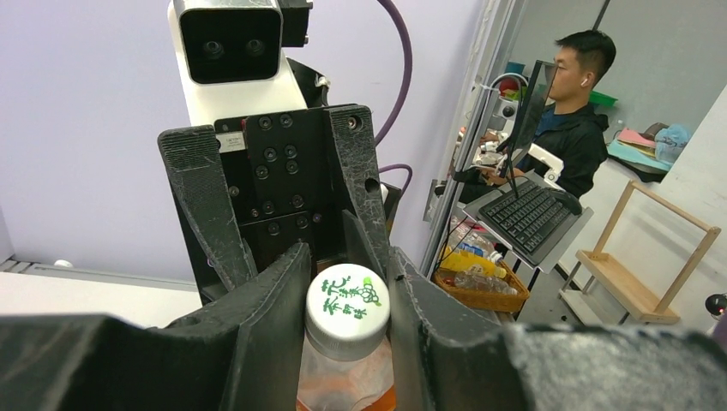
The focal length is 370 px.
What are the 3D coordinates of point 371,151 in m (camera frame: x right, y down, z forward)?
(0.005, -0.028, 0.181)

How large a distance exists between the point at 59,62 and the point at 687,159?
2708mm

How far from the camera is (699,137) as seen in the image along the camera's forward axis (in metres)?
1.968

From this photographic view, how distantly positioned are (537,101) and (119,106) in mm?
844

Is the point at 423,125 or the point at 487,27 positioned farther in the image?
the point at 423,125

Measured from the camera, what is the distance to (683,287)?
1921mm

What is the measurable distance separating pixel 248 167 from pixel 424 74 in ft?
2.402

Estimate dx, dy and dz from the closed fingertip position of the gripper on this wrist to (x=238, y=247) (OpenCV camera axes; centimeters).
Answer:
(-4.5, -0.1, 0.2)

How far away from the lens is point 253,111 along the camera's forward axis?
0.599ft

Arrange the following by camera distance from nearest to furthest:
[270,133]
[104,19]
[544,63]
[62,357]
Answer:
[62,357] → [270,133] → [544,63] → [104,19]

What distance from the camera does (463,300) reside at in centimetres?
104.2

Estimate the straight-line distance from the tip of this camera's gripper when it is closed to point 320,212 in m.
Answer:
0.052

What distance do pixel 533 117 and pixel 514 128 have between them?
72 millimetres

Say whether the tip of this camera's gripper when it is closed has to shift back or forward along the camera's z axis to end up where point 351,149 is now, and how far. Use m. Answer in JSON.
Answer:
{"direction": "forward", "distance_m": 0.027}

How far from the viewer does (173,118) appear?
795mm

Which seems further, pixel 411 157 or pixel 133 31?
pixel 411 157

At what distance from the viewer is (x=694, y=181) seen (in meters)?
1.948

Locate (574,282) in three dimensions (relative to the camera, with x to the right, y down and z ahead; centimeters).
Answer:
(150.5, 50.9, 259.8)

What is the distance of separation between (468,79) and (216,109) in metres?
0.759

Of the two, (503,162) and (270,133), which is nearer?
(270,133)

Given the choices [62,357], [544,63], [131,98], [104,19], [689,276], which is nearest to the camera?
[62,357]

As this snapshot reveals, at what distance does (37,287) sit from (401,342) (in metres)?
1.102

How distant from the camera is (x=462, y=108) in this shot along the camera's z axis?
849mm

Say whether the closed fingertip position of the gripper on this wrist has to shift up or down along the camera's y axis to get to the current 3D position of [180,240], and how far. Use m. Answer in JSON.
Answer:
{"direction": "down", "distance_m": 0.059}

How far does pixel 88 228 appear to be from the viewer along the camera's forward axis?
902 mm

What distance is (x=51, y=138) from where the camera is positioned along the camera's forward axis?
2.611 feet

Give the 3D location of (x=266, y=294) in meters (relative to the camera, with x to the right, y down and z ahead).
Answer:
(-0.024, 0.021, 0.091)
